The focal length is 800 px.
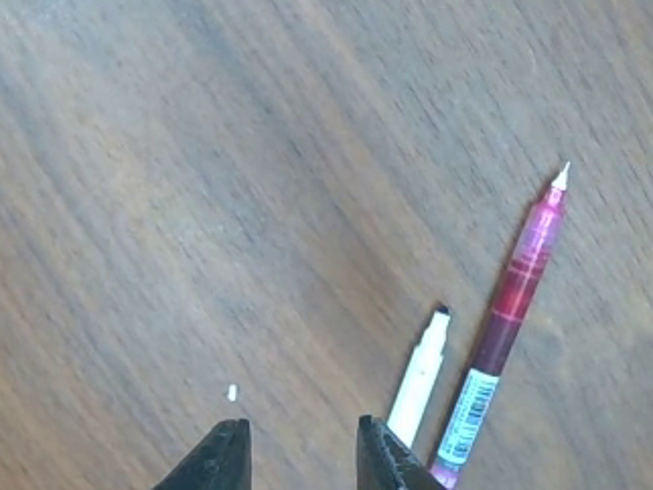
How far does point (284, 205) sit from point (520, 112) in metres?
0.072

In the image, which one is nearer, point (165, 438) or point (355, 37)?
point (355, 37)

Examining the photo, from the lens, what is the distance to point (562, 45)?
0.754 ft

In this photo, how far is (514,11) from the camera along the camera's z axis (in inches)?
9.02

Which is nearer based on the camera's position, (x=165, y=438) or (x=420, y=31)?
(x=420, y=31)

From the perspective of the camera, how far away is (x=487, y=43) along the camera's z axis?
0.231 m

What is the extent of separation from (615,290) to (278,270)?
10.1 centimetres

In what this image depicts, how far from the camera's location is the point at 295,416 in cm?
24.9

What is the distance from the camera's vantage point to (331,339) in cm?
24.5

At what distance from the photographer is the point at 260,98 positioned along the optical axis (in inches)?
9.28

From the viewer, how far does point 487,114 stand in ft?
0.765

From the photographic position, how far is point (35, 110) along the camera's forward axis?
23.9cm

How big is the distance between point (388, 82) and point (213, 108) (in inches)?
1.99

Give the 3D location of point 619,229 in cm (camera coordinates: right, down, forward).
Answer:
(8.5, -0.4, 23.6)

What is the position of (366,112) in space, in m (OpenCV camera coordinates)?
(0.011, -0.037, 0.235)

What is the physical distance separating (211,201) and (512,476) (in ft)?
0.418

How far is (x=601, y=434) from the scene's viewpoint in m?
0.245

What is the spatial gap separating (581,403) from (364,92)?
11.5cm

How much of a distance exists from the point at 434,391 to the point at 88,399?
11.1 cm

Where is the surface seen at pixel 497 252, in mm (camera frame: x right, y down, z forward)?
(51, 2, 239)
